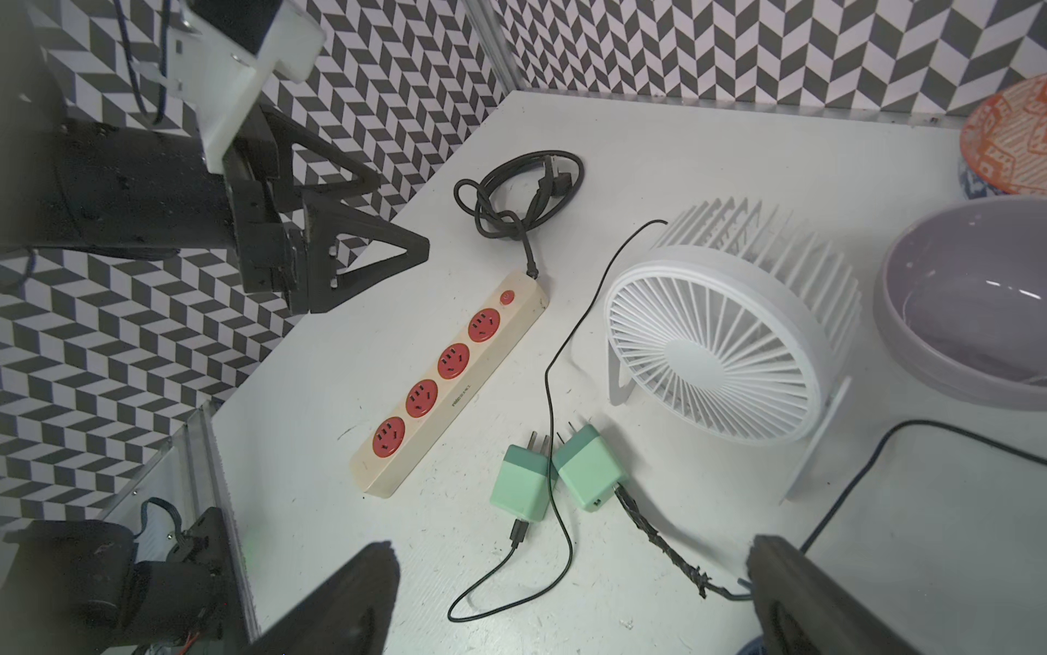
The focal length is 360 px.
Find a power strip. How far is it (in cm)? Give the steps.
Pixel: (447, 381)
Edges: (429, 370), (468, 403)
Apparent span = sqrt((468 - 429)^2 + (403 - 370)^2) = 51 px
Physical span ≈ 5.0 cm
Distance = focal length * physical span / apparent span = 360 * 5.0 / 51 = 35.3 cm
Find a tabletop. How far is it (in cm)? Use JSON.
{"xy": [651, 148], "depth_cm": 43.8}
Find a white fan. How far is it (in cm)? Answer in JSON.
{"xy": [714, 350], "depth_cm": 18.5}
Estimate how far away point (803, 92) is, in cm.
37.8
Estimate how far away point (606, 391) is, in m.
0.284
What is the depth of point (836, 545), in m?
0.212
